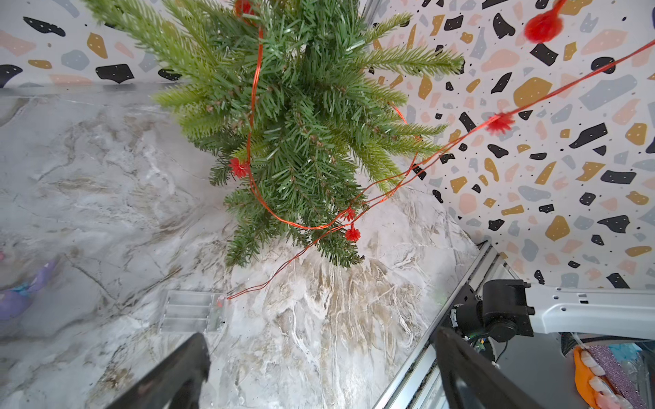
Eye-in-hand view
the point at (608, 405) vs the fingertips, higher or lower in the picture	lower
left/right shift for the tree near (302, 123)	left: 1.8 centimeters
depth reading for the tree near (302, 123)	19.2 centimeters
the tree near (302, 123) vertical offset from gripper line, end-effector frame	up: 6.3 centimeters
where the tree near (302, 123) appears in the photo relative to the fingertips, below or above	above
